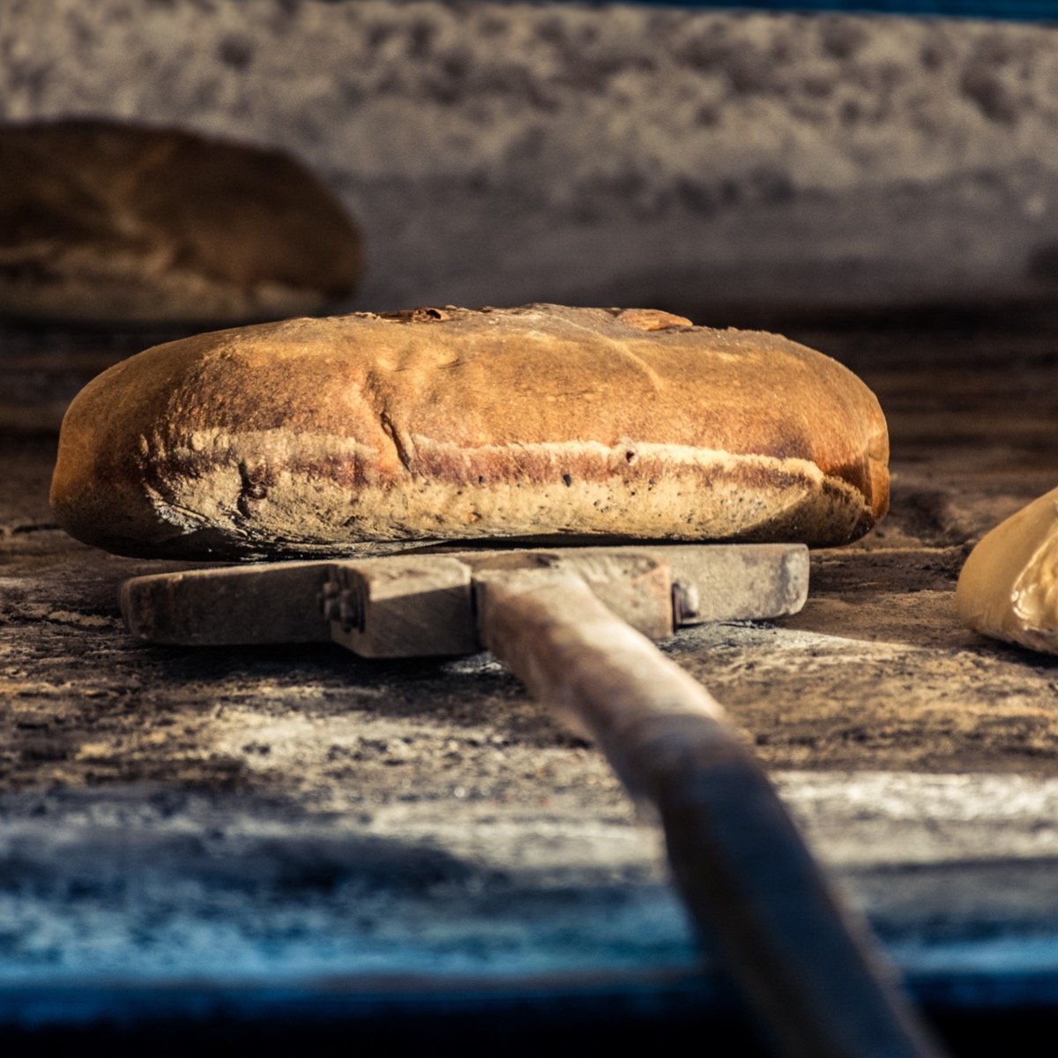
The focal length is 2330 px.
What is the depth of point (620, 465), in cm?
93.3
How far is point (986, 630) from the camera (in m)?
0.92
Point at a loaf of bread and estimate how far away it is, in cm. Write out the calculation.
Location: (471, 438)
Opposite edges: (64, 444), (883, 425)
Size in the image = √((883 - 64)² + (444 - 425)²) = 819 px
Real size ≈ 33.0 cm
Depth = focal length · real size / size in the image = 2330 · 33.0 / 819 = 93.9 cm
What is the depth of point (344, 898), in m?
0.69
